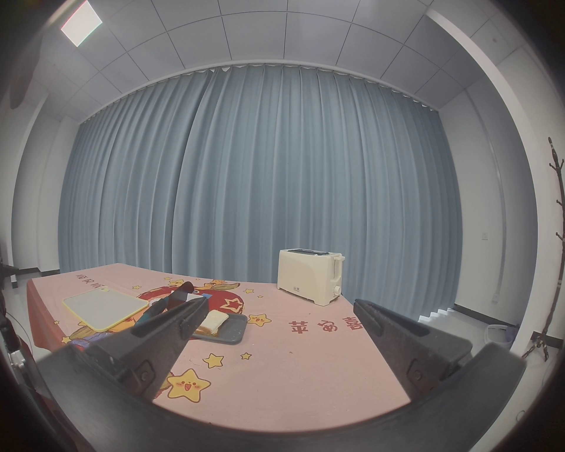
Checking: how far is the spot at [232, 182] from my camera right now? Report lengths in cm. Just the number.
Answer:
114.8
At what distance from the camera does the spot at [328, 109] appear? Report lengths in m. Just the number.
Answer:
1.186
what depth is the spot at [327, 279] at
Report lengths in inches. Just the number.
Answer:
17.5
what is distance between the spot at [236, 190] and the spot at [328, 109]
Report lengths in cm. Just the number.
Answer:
114.0
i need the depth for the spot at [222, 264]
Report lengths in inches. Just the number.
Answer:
44.0
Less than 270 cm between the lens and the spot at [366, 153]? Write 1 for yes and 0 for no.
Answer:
1
